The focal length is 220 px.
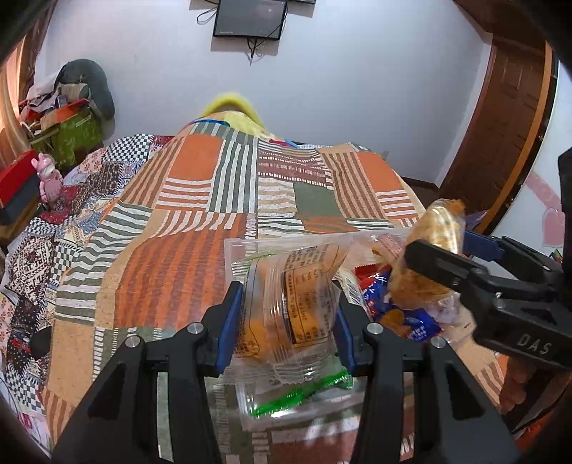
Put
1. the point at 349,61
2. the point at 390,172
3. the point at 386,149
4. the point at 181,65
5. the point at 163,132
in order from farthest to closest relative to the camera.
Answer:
the point at 386,149 → the point at 163,132 → the point at 349,61 → the point at 181,65 → the point at 390,172

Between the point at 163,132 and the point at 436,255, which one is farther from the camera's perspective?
the point at 163,132

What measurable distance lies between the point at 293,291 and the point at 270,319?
1.7 cm

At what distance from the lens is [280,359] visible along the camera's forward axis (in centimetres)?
9.0

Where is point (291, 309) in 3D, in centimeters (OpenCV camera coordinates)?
(0.2, 3.6, 9.6)

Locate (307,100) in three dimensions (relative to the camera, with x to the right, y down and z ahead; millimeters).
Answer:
(146, -894, 1305)

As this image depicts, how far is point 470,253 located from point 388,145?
1.839 m

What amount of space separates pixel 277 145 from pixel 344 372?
702 mm

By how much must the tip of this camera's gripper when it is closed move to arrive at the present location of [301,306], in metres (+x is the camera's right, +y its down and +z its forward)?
(0.007, 0.000, -0.034)

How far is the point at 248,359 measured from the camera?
3.55 inches

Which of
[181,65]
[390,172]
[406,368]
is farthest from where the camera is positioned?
[181,65]

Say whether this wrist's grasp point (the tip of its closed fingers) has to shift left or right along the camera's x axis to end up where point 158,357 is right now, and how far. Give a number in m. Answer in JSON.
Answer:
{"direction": "left", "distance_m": 0.047}

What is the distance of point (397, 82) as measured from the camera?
122.9 cm

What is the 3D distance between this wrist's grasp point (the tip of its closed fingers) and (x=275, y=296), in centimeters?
2.9

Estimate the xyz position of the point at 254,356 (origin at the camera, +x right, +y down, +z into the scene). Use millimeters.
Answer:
(-15, 58, 89)

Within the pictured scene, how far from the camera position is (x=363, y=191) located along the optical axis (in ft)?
1.882

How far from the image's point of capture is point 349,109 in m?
1.389

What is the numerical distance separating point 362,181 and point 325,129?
1.081 m

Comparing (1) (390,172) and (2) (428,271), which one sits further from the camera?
(1) (390,172)

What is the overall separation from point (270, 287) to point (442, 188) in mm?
2515

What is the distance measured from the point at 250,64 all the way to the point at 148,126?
811mm

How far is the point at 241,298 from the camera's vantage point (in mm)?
104

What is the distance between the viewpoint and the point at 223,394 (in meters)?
0.155

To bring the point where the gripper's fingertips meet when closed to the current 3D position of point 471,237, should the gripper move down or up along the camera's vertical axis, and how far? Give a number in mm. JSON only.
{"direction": "up", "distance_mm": 29}

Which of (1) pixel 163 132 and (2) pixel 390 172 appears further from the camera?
(1) pixel 163 132

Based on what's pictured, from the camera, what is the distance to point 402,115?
4.723 feet

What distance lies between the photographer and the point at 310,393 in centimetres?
13.2
